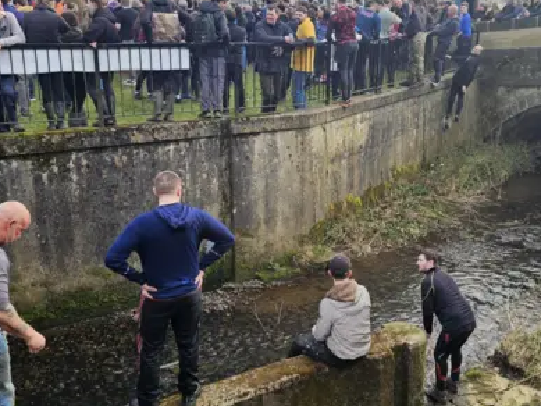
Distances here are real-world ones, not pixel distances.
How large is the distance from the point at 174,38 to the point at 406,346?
21.0 ft

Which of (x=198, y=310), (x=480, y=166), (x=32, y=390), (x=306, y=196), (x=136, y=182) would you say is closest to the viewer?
(x=198, y=310)

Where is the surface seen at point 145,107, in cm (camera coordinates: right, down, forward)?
(-224, -173, 1101)

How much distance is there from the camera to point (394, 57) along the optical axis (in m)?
13.8

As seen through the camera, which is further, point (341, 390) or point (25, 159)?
point (25, 159)

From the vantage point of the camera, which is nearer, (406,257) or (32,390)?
(32,390)

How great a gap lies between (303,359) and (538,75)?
13261mm

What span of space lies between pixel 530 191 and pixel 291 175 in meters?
8.00

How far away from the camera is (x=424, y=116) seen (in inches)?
585

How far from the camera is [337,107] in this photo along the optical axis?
11.1 metres

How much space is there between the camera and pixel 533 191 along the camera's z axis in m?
15.2

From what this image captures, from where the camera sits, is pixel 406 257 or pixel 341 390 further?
pixel 406 257

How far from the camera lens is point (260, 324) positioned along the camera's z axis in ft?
29.1

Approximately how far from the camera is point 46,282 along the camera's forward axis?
28.5 ft

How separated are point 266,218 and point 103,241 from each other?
269 cm

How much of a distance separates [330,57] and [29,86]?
5.39 m

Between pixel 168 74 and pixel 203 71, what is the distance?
1.85 feet

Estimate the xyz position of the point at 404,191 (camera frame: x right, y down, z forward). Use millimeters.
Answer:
(3063, -273, 13642)

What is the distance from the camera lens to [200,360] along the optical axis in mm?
7991

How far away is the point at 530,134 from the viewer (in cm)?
1885

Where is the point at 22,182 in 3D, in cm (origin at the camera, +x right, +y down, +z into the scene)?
(-323, -28, 820)

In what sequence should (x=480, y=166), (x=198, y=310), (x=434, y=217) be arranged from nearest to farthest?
(x=198, y=310), (x=434, y=217), (x=480, y=166)

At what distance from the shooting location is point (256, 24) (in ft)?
35.5
